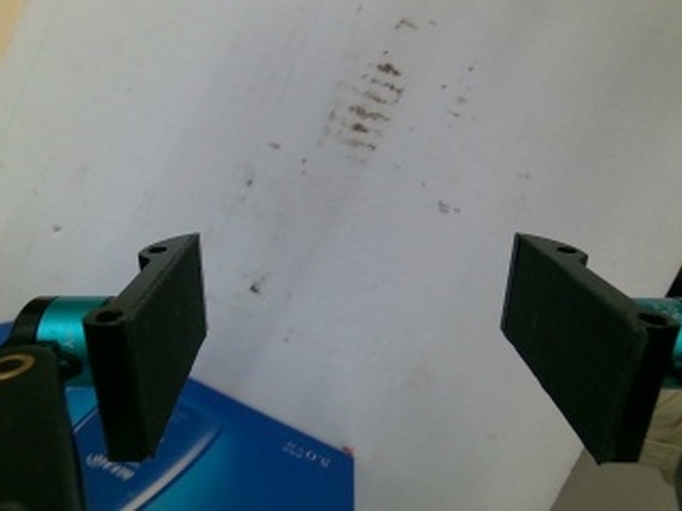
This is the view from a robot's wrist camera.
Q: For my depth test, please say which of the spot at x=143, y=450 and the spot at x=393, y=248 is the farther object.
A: The spot at x=393, y=248.
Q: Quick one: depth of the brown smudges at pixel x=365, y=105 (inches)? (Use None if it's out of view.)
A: About 12.9 inches.
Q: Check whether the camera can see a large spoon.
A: No.
